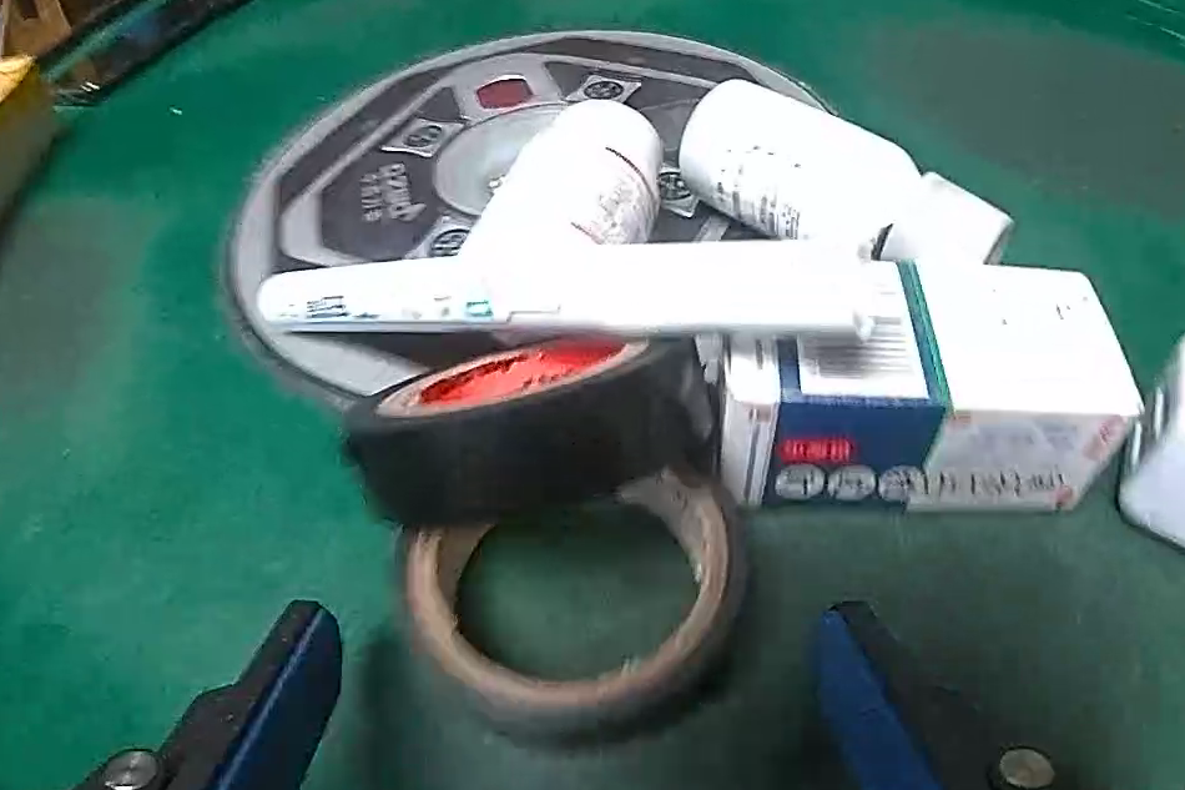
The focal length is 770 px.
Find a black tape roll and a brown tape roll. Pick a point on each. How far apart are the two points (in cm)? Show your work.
Black tape roll: at (550, 424), depth: about 11.2 cm
Brown tape roll: at (550, 711), depth: about 10.7 cm
Difference in the image plane: about 4.2 cm
Depth difference = 11.2 - 10.7 = 0.5 cm
Distance = sqrt(difference in the image plane^2 + depth difference^2) = sqrt(4.2^2 + 0.5^2) = 4.2 cm
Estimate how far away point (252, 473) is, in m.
0.160
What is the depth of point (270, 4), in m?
0.363
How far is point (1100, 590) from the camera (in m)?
0.122
